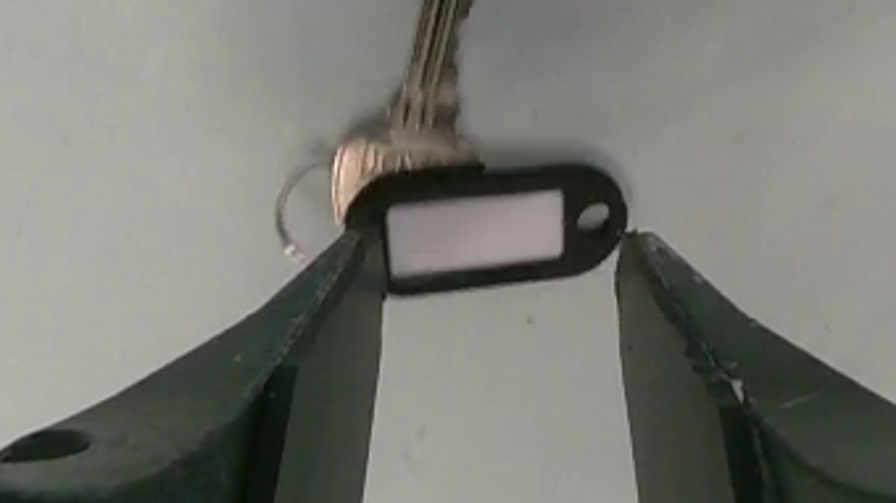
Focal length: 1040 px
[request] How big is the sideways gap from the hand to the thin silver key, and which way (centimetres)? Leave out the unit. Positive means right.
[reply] -1.3
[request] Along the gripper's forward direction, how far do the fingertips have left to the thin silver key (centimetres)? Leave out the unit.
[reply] 2.6
